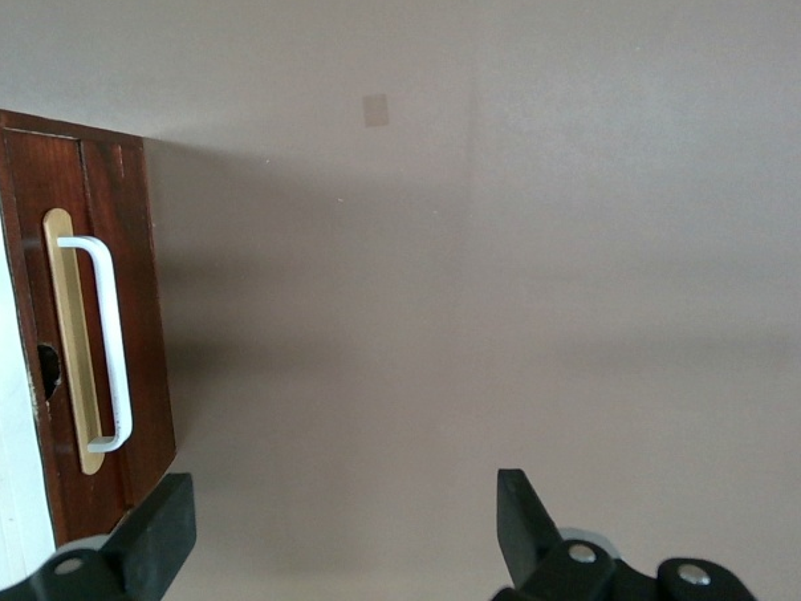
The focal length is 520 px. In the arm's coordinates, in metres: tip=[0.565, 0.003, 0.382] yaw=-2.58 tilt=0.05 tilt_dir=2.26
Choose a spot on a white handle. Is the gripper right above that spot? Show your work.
White handle: pixel (104, 268)
Going straight down, the gripper lands at: (364, 262)
Gap right in the picture ≈ -0.192 m
Gap up in the picture ≈ 0.023 m
Picture right, in the arm's axes = (cos(yaw), sin(yaw)) = (cos(-2.58), sin(-2.58)) = (-0.846, -0.533)
Picture up, in the arm's axes = (-sin(yaw), cos(yaw)) = (0.533, -0.846)
Move = gap right × picture right + gap up × picture up = -0.192 × (-0.846, -0.533) + 0.023 × (0.533, -0.846) = (0.175, 0.083) m
New position = tip + move = (0.565, 0.003) + (0.175, 0.083) = (0.740, 0.086) m
Distance to move = √(0.175² + 0.083²) = 0.194 m
Lined up (within 0.02 m)? 0.194 ≥ 0.02, so no
